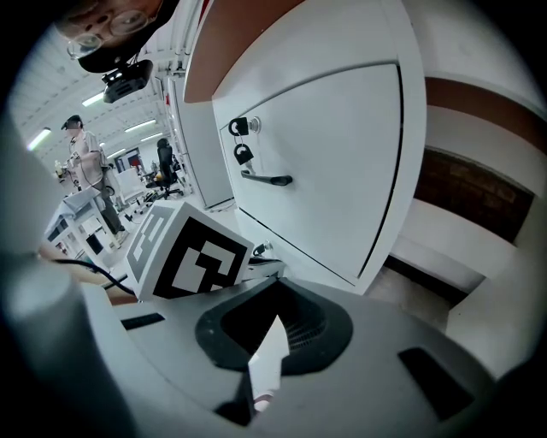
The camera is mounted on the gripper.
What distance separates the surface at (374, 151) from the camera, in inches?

2.6 inches

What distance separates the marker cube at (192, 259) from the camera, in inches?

3.1 inches

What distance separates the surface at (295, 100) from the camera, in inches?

3.5 inches

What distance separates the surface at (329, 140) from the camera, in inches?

3.4 inches

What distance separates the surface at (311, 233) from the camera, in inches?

5.8 inches

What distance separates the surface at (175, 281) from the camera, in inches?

2.6 inches

